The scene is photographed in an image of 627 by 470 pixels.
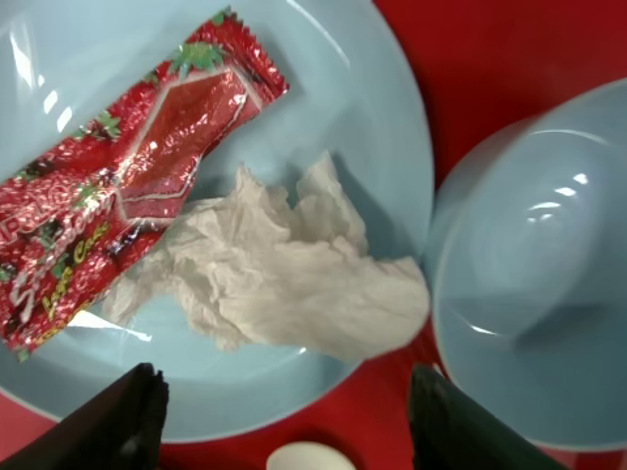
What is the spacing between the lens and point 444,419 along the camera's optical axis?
7.5 cm

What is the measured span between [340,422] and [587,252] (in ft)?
0.411

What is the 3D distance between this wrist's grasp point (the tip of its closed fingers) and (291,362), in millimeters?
77

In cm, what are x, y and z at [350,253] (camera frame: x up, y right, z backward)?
(-0.5, 1.0, -11.3)

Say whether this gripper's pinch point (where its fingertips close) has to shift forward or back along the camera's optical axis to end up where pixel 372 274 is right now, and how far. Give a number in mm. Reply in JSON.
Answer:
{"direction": "forward", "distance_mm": 22}

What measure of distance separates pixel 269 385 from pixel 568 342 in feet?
0.403

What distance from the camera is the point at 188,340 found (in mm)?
170

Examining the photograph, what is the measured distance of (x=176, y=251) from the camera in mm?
132

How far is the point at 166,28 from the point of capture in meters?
0.138

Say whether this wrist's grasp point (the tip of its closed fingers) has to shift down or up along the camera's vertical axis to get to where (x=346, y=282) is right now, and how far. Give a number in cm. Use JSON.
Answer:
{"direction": "up", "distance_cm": 2.1}

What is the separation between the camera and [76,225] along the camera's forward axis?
0.456 ft

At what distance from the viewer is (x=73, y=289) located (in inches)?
5.44

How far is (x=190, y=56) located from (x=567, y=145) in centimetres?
13.5

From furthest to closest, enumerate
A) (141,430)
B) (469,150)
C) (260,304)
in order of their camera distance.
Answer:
(469,150) → (260,304) → (141,430)

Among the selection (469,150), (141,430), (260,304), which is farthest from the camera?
(469,150)

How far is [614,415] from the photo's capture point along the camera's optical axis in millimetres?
154

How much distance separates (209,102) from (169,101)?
0.041 feet

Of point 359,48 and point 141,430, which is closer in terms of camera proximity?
point 141,430

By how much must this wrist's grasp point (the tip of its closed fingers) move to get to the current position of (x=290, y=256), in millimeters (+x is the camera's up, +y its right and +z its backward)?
(28, 0, -22)

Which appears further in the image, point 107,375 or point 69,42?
point 107,375

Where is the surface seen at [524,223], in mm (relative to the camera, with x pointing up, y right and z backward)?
(4, 82, -171)

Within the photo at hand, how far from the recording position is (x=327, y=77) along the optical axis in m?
0.144

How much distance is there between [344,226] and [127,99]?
7.9 centimetres

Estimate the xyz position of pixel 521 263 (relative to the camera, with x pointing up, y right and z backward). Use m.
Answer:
(-0.011, 0.084, -0.176)

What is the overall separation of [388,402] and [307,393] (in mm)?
47

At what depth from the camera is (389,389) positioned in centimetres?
18.8

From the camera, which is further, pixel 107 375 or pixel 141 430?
pixel 107 375
